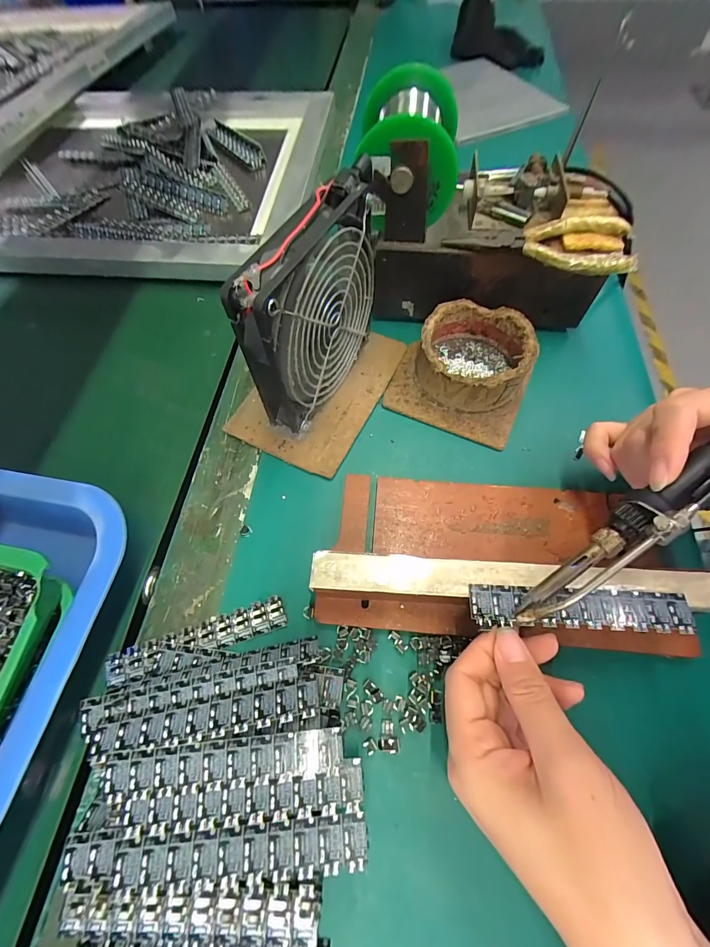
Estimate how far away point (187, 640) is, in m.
0.223
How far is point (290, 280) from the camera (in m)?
0.243
